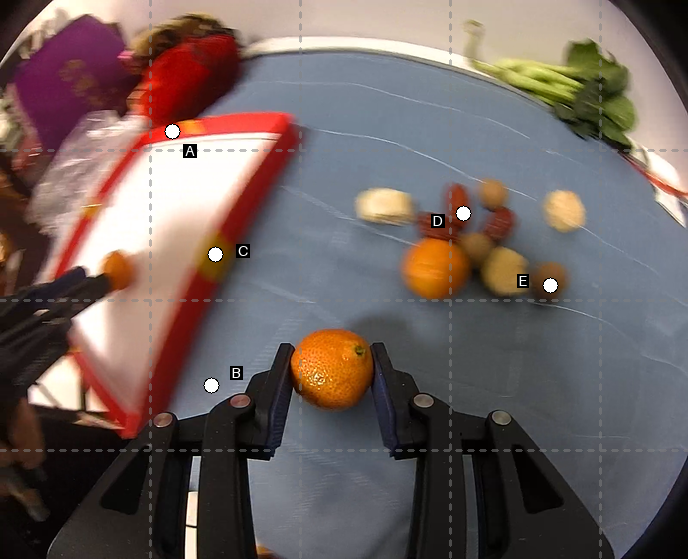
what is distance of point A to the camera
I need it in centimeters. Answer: about 22.8 cm
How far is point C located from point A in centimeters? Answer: about 20.3 cm
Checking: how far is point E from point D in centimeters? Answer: about 6.9 cm
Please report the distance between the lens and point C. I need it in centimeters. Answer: about 15.5 cm
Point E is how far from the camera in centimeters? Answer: about 11.1 cm
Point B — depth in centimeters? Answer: about 13.6 cm
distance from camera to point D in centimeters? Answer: about 14.1 cm
